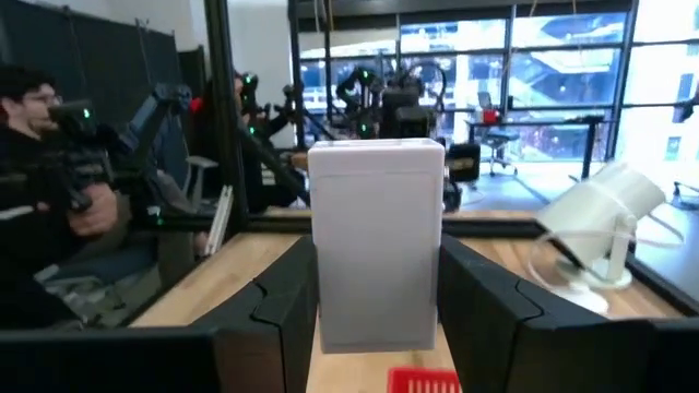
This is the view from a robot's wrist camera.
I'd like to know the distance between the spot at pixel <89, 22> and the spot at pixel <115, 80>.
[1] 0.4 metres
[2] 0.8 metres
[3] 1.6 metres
[1]

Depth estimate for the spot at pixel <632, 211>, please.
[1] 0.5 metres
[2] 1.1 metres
[1]

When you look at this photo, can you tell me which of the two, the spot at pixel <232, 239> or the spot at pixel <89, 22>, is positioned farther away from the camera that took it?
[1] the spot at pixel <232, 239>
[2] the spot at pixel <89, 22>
[2]

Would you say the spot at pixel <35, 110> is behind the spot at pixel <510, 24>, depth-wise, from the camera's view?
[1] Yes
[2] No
[2]

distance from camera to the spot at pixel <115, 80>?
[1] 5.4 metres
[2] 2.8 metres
[2]

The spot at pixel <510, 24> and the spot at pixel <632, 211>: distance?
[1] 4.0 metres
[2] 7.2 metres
[1]

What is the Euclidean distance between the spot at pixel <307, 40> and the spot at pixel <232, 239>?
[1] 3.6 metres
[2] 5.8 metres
[1]

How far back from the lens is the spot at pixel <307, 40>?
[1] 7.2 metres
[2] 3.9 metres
[2]

